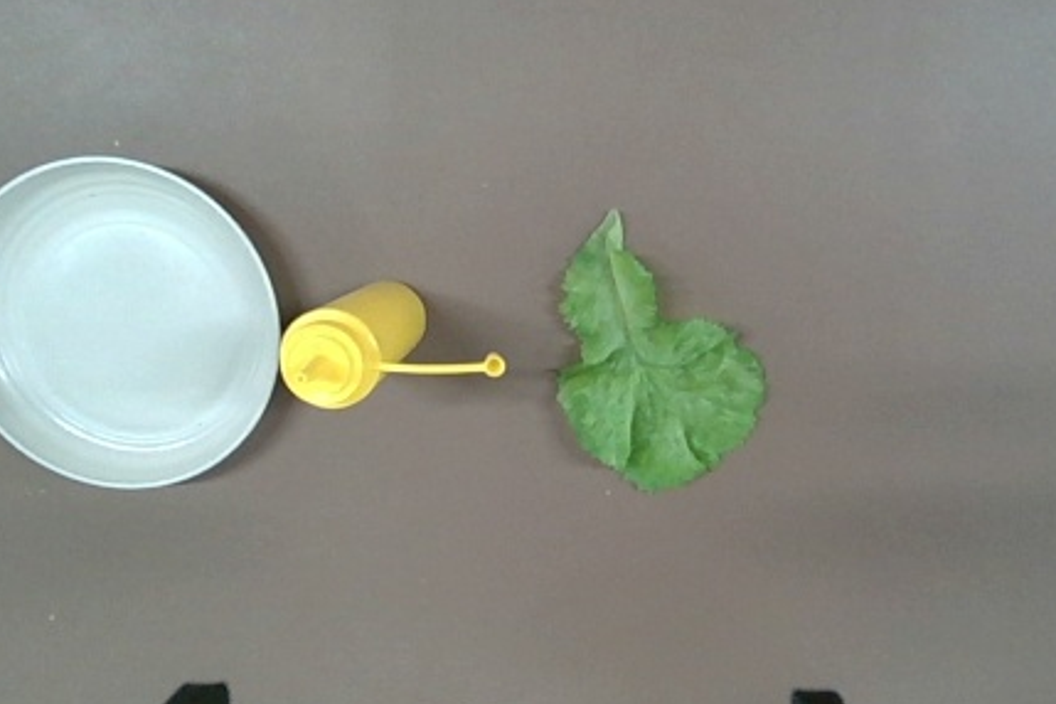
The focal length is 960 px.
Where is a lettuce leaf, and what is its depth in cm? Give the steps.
Position in the image: (660, 397)
Edges: (564, 293), (723, 455)
Span in the image = √((723 − 564)² + (455 − 293)²) = 227 px
True span ≈ 14.0 cm
Distance from the camera = focal length × true span ÷ span in the image = 960 × 14.0 ÷ 227 = 59.2 cm
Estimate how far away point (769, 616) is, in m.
0.62
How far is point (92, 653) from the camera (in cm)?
62.9
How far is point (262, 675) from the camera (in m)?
0.63
